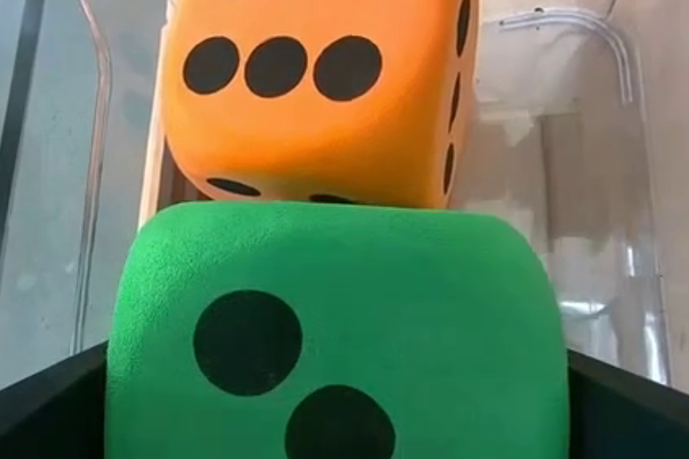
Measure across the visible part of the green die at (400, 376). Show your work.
Physical size: about 7.5 cm
Edge pixels: (108, 376), (566, 376)
Size in pixels = 566 - 108 = 458 px
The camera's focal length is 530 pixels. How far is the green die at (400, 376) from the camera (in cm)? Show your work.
Depth = focal length * physical size / size in pixels = 530 * 7.5 / 458 = 8.7 cm
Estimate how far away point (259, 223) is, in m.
0.089
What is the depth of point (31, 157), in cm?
145.8
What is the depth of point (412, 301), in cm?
8.5
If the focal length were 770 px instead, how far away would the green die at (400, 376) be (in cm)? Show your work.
Depth = focal length * physical size / size in pixels = 770 * 7.5 / 458 = 12.6 cm
